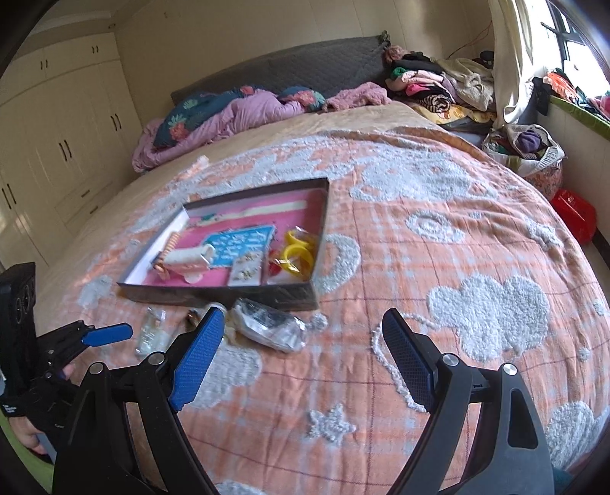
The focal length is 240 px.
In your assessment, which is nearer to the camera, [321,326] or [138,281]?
[321,326]

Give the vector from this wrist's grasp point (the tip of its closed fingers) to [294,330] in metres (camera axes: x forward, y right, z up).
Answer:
(0.064, -0.009, -0.033)

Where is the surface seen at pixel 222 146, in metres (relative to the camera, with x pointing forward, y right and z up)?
(1.133, -0.437, 0.561)

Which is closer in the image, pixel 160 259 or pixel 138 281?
pixel 160 259

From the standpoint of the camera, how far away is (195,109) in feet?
4.208

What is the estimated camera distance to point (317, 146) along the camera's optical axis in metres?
0.653

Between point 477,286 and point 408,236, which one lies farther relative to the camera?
point 408,236

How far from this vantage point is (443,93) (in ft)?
3.467

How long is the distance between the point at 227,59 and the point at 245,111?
110.2 centimetres

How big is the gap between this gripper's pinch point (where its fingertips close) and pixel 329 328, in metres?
0.083

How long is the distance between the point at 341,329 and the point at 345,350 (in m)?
0.020

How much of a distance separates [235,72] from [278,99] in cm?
81.3

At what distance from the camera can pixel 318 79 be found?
5.174ft

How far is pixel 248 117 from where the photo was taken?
4.331ft

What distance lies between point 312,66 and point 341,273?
6.658 feet

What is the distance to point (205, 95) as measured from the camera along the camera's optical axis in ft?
4.483

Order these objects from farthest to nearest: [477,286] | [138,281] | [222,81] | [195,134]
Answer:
[222,81] → [195,134] → [138,281] → [477,286]

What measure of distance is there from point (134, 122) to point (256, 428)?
3259 mm

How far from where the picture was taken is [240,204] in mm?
415

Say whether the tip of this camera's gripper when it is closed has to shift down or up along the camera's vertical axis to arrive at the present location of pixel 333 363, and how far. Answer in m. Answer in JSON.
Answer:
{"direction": "down", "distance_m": 0.057}

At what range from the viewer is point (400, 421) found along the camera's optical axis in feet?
0.403

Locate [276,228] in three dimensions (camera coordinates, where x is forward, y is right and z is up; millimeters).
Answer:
(339, -39, 31)

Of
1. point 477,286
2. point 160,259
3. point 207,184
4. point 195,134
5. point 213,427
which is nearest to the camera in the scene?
point 213,427

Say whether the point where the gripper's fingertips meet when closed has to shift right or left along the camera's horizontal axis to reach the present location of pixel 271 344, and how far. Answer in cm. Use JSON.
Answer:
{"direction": "left", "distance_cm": 2.9}

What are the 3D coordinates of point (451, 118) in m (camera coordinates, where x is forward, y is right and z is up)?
(1.094, 0.947, 0.841)

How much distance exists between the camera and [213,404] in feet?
0.546

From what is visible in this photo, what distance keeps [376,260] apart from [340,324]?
0.271 feet
